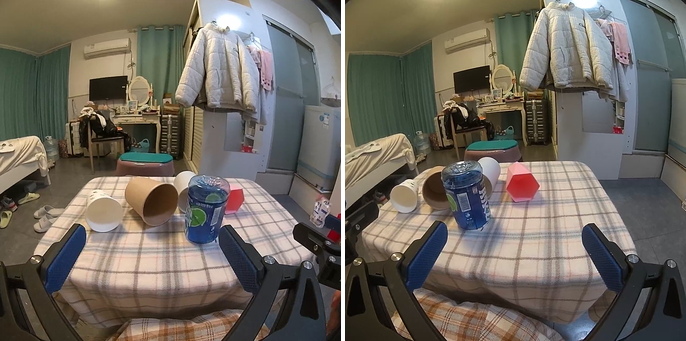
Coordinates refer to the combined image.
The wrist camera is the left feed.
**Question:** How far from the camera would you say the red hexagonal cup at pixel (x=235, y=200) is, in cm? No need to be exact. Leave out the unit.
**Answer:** 35

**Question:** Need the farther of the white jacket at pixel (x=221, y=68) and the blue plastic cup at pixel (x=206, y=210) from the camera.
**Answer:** white jacket

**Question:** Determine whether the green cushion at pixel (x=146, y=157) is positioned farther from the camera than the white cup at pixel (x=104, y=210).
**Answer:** yes

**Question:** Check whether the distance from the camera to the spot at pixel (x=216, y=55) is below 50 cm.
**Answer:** no

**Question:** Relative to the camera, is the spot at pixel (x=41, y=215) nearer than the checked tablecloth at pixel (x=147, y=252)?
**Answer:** no

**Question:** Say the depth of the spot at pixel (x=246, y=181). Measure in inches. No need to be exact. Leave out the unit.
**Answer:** 21

